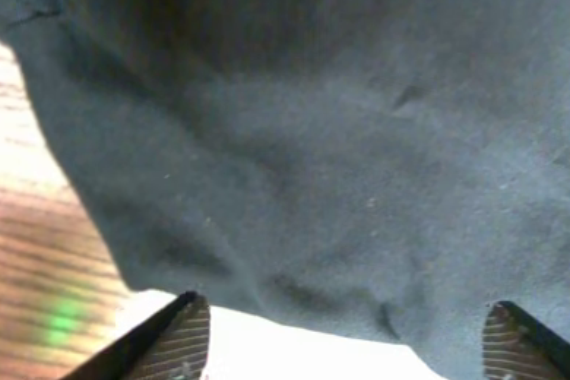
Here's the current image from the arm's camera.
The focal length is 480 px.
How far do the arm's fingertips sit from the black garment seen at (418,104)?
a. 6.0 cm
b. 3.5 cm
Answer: a
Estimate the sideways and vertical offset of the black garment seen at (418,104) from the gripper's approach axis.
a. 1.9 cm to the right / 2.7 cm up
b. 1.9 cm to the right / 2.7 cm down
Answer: a
